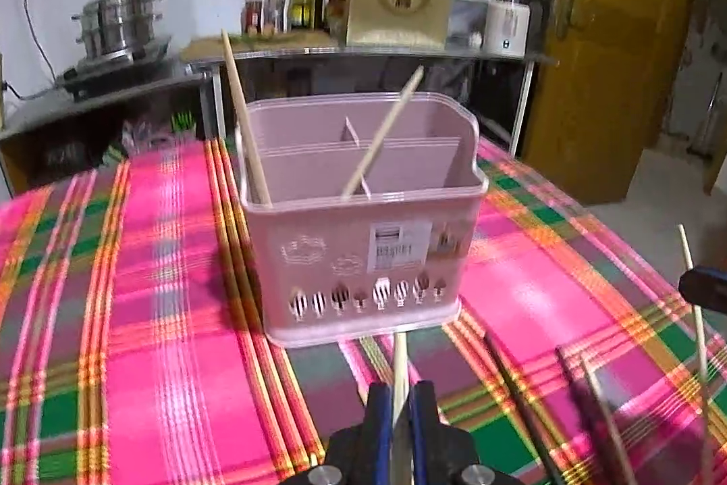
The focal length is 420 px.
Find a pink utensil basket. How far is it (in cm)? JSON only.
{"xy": [372, 263], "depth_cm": 25.1}
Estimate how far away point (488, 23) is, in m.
1.118
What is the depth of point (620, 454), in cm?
22.4
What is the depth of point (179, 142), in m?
0.989
